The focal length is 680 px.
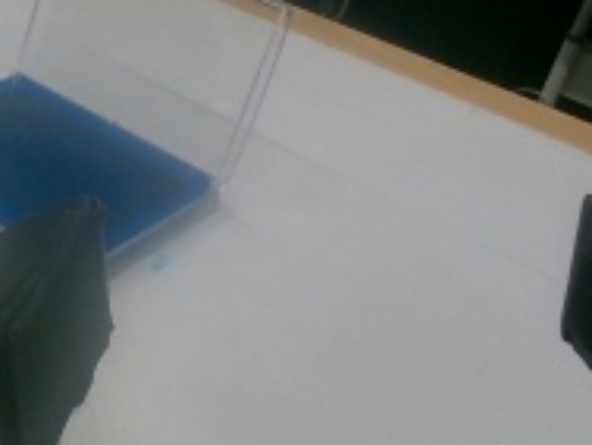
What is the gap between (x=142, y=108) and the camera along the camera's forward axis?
1.099 feet

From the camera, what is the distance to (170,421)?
220 millimetres

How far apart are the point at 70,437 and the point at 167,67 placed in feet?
0.59

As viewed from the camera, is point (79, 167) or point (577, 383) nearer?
point (577, 383)

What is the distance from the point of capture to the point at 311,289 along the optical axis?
28.4 cm

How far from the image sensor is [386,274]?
300mm

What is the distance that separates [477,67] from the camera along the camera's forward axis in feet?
6.06

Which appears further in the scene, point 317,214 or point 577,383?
point 317,214

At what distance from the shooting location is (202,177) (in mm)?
306

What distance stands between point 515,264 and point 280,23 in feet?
0.51

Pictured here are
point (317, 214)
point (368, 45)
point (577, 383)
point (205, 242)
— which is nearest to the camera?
point (577, 383)

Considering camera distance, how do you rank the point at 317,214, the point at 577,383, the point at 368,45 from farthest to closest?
1. the point at 368,45
2. the point at 317,214
3. the point at 577,383

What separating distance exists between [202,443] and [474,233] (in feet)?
0.60

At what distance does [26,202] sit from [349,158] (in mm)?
176

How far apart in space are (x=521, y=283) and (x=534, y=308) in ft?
0.05

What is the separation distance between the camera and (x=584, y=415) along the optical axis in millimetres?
255

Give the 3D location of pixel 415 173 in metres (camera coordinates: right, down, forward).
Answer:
(0.065, -0.027, 0.375)

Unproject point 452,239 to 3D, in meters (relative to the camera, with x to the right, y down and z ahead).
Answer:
(0.076, 0.008, 0.332)

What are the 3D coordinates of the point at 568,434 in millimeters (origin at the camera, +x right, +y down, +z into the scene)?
(98, 76, 246)

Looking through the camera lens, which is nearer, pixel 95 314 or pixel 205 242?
pixel 95 314

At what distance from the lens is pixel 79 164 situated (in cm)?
29.9

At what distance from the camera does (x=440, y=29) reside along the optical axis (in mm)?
1870

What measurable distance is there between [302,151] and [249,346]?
148 mm
